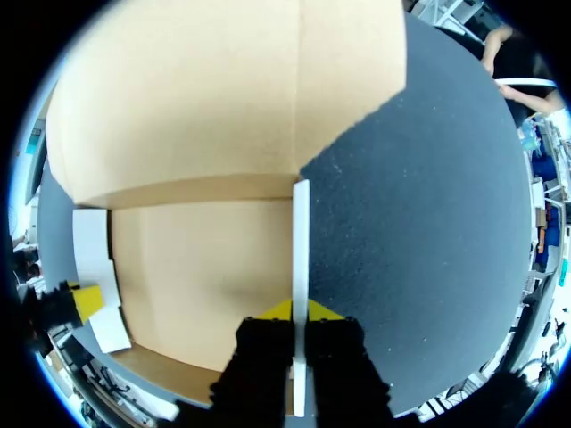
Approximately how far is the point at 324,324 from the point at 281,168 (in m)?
0.07

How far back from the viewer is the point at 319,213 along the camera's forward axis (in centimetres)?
11.4

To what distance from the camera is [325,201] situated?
0.375ft

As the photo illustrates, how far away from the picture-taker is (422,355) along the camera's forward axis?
0.403 ft

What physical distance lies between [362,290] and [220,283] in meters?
0.09

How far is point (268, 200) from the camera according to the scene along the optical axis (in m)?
0.11

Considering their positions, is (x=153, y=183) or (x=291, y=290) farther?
(x=291, y=290)

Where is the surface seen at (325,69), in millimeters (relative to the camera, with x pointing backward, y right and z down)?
(-111, 22, -131)

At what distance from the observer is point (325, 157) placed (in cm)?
11.4

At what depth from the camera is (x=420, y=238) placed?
0.388 ft

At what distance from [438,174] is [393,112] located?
62 mm

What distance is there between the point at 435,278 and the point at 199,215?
0.18 metres

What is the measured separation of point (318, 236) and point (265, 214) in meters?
0.04

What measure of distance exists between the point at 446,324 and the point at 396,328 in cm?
7.0

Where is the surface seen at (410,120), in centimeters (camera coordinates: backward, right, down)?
(-11.6, 9.4, -9.1)

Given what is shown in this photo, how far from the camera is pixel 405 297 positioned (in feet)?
0.39

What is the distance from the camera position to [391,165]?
0.12m

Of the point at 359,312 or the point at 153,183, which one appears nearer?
the point at 153,183

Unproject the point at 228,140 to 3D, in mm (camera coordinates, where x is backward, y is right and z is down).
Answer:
(-65, -28, -35)

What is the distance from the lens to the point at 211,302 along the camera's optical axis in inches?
4.27

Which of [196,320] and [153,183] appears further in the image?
[196,320]
